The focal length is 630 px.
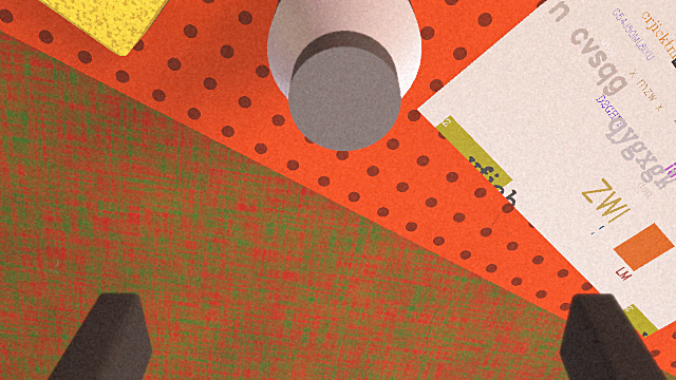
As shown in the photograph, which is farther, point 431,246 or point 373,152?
point 431,246

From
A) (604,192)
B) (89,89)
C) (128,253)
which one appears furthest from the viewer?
(128,253)

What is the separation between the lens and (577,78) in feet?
0.958

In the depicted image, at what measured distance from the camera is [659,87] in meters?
0.294

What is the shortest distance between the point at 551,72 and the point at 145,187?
20.8 centimetres

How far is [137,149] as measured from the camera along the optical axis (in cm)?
31.4

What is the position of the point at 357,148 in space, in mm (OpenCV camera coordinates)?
(5, -12, 175)

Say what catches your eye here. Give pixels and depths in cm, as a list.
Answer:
- bottle [344, 67]: 16.2 cm

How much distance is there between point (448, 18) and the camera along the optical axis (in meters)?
0.278

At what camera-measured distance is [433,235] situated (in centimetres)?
34.0

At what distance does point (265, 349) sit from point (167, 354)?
61 millimetres

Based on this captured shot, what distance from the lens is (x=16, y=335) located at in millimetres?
383

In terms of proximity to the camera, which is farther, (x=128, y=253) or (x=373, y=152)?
(x=128, y=253)

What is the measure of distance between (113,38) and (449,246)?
0.200m

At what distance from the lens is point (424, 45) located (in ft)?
0.933

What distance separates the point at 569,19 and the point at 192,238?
218 mm

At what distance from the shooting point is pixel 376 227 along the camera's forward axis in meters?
0.339

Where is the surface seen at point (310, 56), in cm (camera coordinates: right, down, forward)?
(-0.7, -3.4, 16.2)
